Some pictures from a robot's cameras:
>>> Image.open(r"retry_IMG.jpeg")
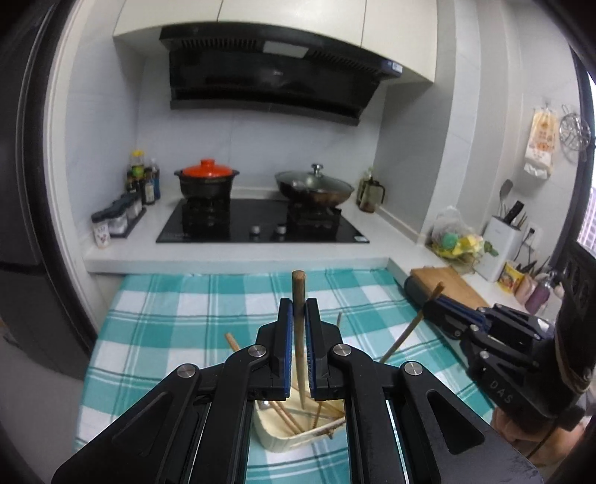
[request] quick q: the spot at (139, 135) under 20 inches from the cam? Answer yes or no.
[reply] no
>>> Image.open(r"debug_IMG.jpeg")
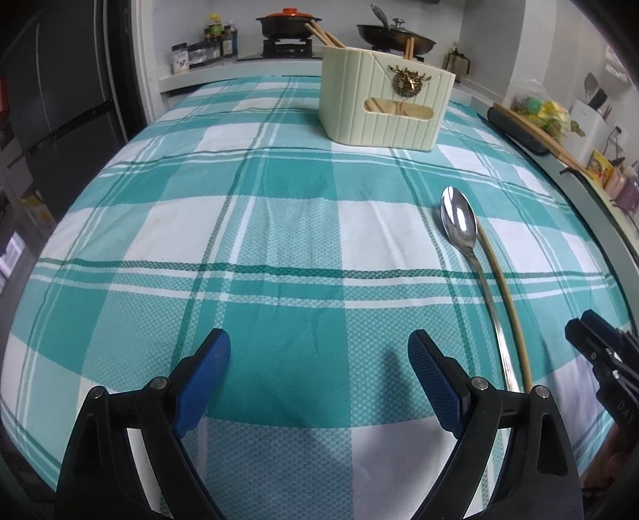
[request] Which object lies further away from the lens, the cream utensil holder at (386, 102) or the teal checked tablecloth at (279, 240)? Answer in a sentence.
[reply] Between the cream utensil holder at (386, 102) and the teal checked tablecloth at (279, 240), the greater distance from the camera belongs to the cream utensil holder.
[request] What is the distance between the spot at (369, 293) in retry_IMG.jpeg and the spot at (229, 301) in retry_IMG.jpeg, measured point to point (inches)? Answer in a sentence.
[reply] The distance from the spot at (369, 293) in retry_IMG.jpeg to the spot at (229, 301) in retry_IMG.jpeg is 15.8 inches.
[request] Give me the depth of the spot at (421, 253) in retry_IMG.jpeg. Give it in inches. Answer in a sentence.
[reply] Seen from the camera, the spot at (421, 253) in retry_IMG.jpeg lies at a depth of 32.4 inches.
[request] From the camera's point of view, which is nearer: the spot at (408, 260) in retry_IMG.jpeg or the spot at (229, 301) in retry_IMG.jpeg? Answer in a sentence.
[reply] Between the spot at (408, 260) in retry_IMG.jpeg and the spot at (229, 301) in retry_IMG.jpeg, the one that comes first in depth is the spot at (229, 301) in retry_IMG.jpeg.
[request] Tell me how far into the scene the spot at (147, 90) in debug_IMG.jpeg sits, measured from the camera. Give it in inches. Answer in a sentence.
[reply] The spot at (147, 90) in debug_IMG.jpeg lies at roughly 18.3 inches from the camera.
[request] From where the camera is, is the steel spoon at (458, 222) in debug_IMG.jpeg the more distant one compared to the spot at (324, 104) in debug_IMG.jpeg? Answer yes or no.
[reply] no
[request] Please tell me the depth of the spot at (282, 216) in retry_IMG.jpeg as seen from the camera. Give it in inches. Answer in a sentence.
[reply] The estimated depth of the spot at (282, 216) in retry_IMG.jpeg from the camera is 36.3 inches.
